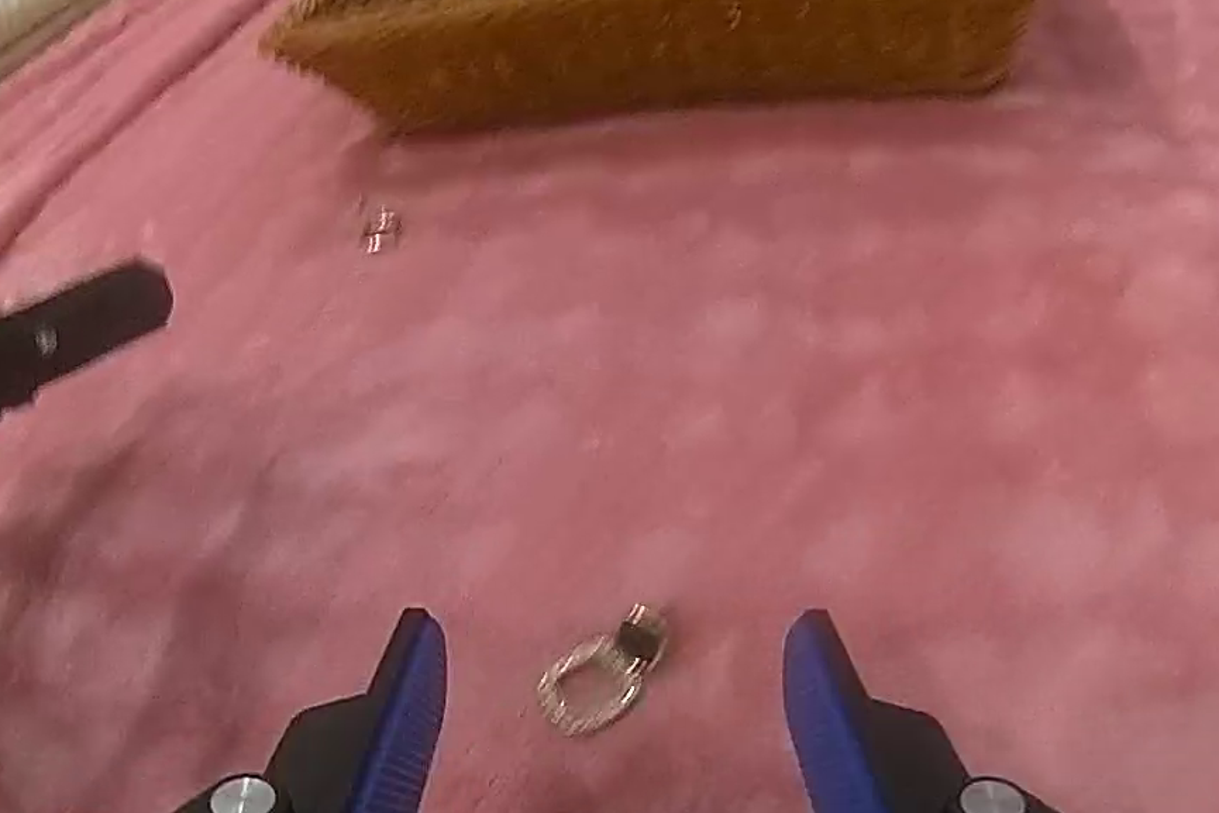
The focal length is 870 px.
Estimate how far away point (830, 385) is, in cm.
18.3
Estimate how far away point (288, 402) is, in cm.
22.4
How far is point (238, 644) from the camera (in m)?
0.17
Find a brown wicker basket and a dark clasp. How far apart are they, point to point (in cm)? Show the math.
Brown wicker basket: pixel (696, 31), depth ≈ 24.7 cm
Dark clasp: pixel (605, 677), depth ≈ 14.8 cm
Offset in the image plane ≈ 16.7 cm
Depth offset = 24.7 − 14.8 = 9.9 cm
Distance = √(offset in the image plane² + depth offset²) = √(16.7² + 9.9²) = 19.4 cm
